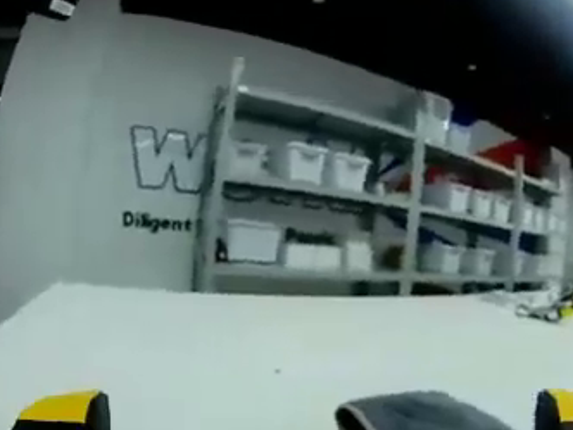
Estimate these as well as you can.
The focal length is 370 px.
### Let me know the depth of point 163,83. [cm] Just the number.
265.1

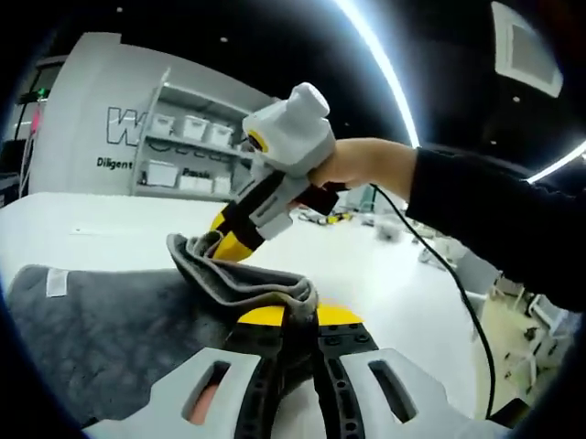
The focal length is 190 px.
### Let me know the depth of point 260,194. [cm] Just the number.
22.6

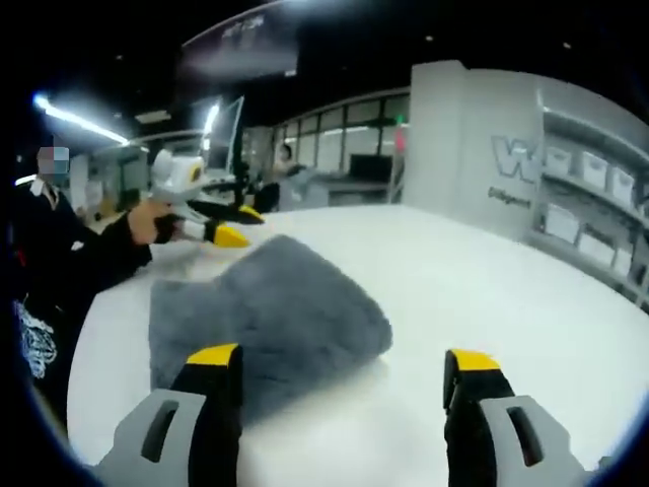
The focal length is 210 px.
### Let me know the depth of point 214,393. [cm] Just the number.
6.3

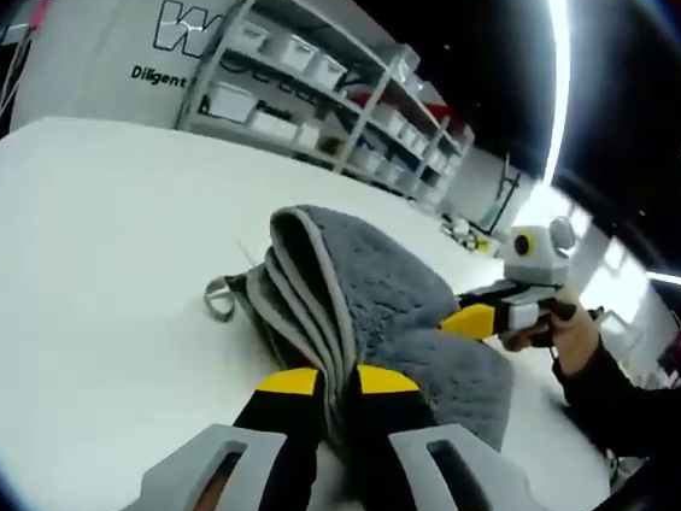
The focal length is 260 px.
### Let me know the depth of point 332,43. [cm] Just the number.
183.5

